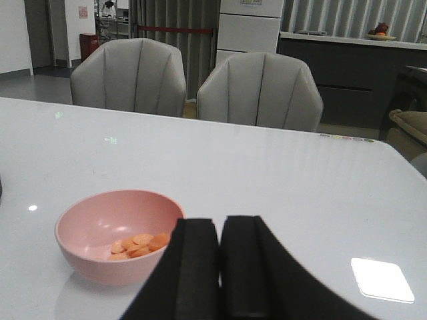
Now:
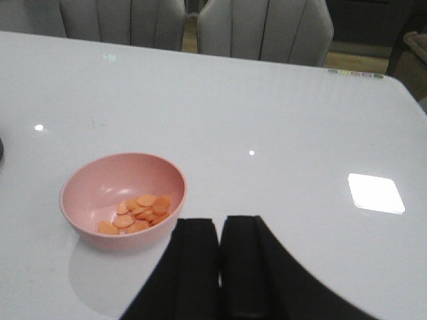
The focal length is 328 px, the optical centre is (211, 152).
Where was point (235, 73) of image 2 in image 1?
[233, 134]
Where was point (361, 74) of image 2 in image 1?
[352, 138]
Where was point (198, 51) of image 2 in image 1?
[197, 119]
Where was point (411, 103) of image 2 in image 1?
[404, 162]
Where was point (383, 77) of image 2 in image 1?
[374, 141]
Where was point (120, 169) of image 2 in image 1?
[118, 206]
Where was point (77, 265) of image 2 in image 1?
[65, 302]
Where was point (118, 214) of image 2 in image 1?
[112, 252]
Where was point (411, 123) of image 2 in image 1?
[406, 179]
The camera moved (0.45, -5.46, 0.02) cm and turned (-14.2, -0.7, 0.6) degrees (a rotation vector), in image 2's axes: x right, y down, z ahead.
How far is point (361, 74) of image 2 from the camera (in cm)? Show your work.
Same point in image 1: (352, 138)
Lens distortion: small
Corrected for the turn = (352, 138) rotated by (14.2, 0.7, -0.6) degrees = (362, 52)
Parallax in y = 52 − 74 = -22 px
Pixels from centre = 52 − 152 = -100 px
Depth = (focal length × move down − pixels from centre × move ahead) / parallax = (328 × (-5.46) − (-100) × 0.02) / (-22) = (-1790.88 − (-2)) / (-22) = -1788.88 / (-22) = 81.3 cm
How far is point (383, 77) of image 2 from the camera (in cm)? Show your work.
Same point in image 1: (374, 141)
Lens distortion: small
Corrected for the turn = (374, 141) rotated by (14.2, 0.7, -0.6) degrees = (385, 55)
Parallax in y = 55 − 77 = -22 px
Pixels from centre = 55 − 152 = -97 px
Depth = (focal length × move down − pixels from centre × move ahead) / parallax = (328 × (-5.46) − (-97) × 0.02) / (-22) = (-1790.88 − (-1.94)) / (-22) = -1788.94 / (-22) = 81.3 cm
